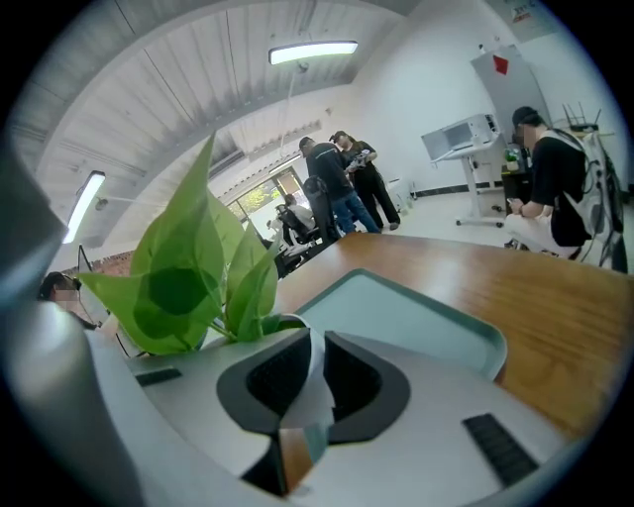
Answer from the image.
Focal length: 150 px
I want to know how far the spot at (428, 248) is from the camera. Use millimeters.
308 mm or so.
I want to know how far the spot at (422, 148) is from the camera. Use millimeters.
2057 mm or so.
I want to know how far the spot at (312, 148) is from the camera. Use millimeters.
1515 mm or so.
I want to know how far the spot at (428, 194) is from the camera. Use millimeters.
2517 mm or so.
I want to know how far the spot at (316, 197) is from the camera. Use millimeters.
1214 mm or so.
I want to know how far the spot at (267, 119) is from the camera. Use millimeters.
2496 mm or so.
